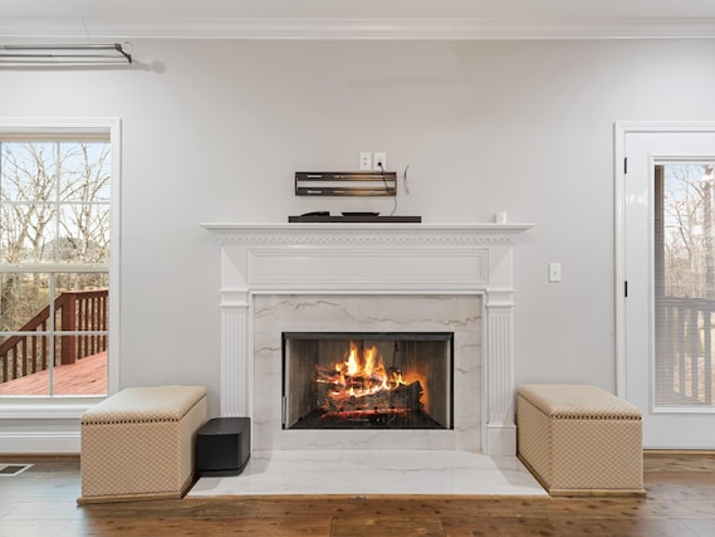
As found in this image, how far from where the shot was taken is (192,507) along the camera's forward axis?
230cm

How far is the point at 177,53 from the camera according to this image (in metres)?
2.99

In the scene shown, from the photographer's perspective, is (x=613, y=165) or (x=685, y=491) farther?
(x=613, y=165)

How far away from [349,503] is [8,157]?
9.38 feet

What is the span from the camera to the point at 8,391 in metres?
3.11

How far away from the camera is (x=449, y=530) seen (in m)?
2.07

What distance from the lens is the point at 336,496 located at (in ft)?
7.76

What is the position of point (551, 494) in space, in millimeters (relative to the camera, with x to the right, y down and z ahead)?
(922, 1077, 2373)

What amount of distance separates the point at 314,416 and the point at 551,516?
55.1 inches

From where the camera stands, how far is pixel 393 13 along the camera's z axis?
282cm

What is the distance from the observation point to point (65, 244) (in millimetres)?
3114

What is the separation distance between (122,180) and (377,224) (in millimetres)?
1527

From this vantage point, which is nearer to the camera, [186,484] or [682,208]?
[186,484]

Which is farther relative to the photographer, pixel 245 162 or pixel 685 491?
pixel 245 162

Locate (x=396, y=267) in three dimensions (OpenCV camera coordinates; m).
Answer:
(0.23, -0.01, 2.89)

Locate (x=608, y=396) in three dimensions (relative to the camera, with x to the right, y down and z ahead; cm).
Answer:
(131, 67, 259)

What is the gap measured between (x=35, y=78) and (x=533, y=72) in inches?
116

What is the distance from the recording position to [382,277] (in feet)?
9.48

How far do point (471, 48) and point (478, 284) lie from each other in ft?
4.58

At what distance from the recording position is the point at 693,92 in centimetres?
295

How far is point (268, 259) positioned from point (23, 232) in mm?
1564
